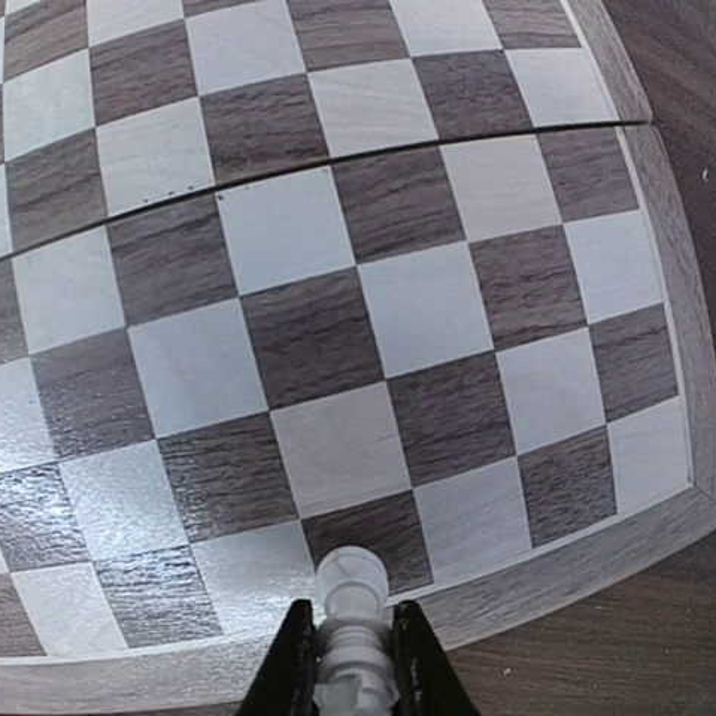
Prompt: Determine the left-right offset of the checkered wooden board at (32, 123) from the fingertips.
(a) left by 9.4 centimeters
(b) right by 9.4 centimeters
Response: a

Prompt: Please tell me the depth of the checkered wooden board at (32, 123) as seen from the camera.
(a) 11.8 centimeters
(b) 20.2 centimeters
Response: a

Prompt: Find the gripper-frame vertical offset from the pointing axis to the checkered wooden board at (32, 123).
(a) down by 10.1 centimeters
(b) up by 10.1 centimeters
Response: b

